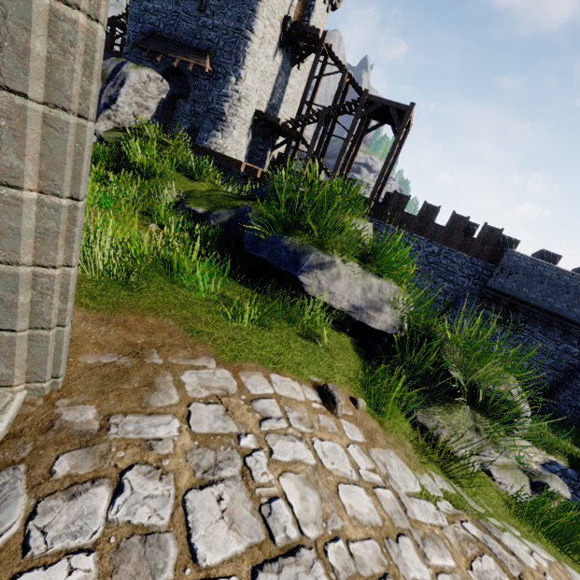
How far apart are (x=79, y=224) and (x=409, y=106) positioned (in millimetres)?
21352

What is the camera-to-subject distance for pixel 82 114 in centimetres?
130

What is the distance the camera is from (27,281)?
1.45 meters

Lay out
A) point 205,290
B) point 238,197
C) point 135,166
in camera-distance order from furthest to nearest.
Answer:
point 135,166, point 238,197, point 205,290

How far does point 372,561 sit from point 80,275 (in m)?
3.23

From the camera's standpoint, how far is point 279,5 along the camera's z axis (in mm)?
18830

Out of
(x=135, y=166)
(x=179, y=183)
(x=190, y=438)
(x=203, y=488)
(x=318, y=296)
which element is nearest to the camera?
(x=203, y=488)

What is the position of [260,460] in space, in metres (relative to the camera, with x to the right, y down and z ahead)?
(-0.18, 1.05, 1.82)

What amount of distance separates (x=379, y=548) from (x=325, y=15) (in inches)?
1293

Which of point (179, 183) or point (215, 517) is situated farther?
point (179, 183)

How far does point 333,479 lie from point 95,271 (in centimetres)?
296

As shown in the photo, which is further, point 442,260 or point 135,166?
point 442,260

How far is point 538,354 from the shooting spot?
1943 centimetres

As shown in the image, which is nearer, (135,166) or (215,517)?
(215,517)

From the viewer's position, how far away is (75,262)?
1.56m

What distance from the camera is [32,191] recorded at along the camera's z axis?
4.28 ft

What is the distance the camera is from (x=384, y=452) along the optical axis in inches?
108

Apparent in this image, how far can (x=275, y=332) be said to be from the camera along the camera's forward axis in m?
3.49

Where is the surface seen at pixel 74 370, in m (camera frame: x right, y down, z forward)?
(-1.41, 0.53, 1.96)

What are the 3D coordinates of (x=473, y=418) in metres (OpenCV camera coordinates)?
(2.40, 1.69, 3.90)

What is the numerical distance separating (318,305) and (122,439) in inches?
124

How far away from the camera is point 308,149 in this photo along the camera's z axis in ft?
68.7

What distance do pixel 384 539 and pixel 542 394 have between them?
81.6ft
